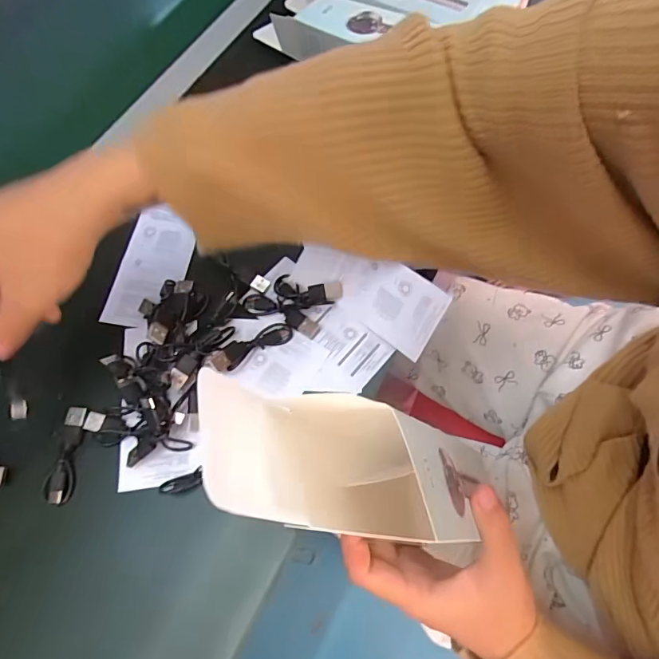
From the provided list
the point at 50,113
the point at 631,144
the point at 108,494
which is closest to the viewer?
the point at 631,144

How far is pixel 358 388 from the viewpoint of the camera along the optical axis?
12.67 inches

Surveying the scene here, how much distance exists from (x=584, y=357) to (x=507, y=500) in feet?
0.527

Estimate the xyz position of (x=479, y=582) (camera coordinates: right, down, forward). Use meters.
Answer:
(0.085, 0.143, 0.253)

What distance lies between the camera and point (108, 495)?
11.74 inches

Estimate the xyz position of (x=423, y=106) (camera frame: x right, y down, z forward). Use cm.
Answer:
(5.1, -12.2, 24.4)

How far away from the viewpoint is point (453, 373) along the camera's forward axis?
49.9 centimetres

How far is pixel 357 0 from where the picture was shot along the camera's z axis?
404 millimetres

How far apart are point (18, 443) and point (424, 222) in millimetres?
313

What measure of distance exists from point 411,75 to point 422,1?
0.743 ft

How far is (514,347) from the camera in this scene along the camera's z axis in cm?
47.2

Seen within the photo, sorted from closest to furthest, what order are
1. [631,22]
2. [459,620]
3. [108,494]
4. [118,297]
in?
[631,22], [459,620], [108,494], [118,297]

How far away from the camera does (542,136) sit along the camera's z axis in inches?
10.21

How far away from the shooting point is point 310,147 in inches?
9.46

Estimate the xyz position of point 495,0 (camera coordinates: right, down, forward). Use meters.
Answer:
(0.155, -0.306, 0.414)

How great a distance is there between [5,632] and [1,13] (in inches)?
45.31

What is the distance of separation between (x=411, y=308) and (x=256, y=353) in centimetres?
11.9

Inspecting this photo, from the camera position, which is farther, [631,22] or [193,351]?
[193,351]

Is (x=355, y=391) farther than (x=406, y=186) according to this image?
Yes

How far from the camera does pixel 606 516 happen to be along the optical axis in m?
0.338

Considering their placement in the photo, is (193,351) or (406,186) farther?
(193,351)

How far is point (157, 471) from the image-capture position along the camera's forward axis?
0.302 metres

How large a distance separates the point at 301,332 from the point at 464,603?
7.91 inches
